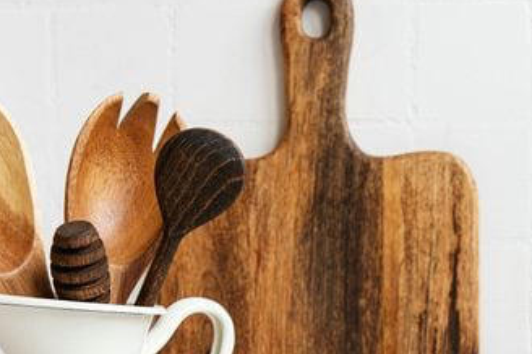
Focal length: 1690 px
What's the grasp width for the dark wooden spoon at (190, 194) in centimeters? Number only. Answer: 4.6
